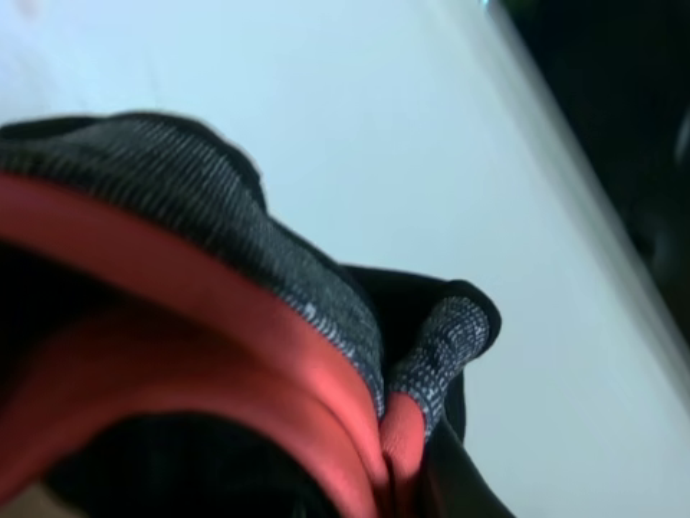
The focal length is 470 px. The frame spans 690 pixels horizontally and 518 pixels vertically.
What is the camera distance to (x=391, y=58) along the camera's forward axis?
0.895 ft

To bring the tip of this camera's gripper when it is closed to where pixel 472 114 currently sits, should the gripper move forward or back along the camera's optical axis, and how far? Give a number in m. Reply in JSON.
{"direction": "forward", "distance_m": 0.191}

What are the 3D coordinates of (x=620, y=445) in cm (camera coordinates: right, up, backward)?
(25.5, -17.2, -41.8)

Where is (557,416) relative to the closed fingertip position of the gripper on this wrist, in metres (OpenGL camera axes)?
(0.186, -0.107, -0.311)

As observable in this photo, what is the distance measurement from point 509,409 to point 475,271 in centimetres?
15.1

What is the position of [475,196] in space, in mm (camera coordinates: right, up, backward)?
(87, 42, -309)

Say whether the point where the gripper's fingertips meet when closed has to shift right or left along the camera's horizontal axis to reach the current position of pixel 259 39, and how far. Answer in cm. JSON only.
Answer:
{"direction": "left", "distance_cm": 5.3}

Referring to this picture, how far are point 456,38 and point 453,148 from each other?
0.064 meters

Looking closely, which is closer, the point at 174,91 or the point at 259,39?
the point at 259,39

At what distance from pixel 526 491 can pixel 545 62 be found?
0.405m

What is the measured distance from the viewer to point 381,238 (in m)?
0.333

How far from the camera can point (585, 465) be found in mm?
435

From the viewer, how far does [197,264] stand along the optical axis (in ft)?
0.223

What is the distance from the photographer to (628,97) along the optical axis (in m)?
0.279

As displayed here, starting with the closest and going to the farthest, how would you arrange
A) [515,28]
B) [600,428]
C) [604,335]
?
[515,28]
[604,335]
[600,428]

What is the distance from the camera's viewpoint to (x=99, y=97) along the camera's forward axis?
0.988ft

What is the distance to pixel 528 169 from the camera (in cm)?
29.9

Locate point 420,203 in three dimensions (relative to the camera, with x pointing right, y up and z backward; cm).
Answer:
(5.1, 3.8, -31.5)

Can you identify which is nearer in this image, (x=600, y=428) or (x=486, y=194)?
(x=486, y=194)

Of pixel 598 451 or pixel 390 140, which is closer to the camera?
pixel 390 140

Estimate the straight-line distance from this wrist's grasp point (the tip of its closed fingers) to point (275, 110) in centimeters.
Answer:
24.0

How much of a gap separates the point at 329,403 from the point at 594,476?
19.16 inches

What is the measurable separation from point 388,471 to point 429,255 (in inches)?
10.76

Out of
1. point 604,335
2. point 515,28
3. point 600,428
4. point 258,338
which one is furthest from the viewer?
point 600,428

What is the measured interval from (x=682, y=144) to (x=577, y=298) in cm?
12.4

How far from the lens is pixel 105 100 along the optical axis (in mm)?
302

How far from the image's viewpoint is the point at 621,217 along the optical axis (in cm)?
31.1
